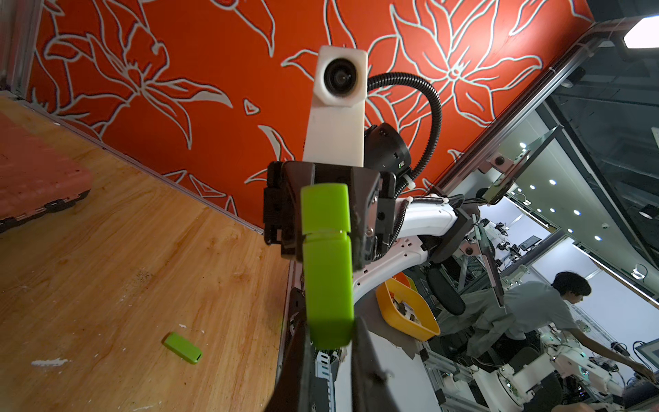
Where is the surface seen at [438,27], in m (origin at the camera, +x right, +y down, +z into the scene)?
(0.245, -0.376, 0.540)

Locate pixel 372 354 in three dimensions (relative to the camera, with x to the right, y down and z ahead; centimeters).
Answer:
(1.2, 4.4, 7.0)

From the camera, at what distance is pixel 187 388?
330mm

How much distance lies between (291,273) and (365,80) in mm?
557

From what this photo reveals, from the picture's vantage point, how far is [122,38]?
50.6 cm

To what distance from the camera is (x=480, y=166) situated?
696 millimetres

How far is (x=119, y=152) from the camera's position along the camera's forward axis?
0.584m

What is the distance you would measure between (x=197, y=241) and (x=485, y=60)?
80.6 centimetres

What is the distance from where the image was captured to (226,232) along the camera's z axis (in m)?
0.586

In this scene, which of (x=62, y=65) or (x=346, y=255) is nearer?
(x=346, y=255)

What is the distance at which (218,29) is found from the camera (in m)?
0.511

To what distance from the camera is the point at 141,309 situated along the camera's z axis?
361mm

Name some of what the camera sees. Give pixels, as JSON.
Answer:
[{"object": "cap", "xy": [324, 209]}]

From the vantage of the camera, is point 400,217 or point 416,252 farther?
point 416,252

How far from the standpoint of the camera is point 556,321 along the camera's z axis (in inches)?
76.87

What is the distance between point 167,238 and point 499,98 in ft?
2.866

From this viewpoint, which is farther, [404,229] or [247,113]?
[247,113]

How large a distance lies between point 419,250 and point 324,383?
427mm
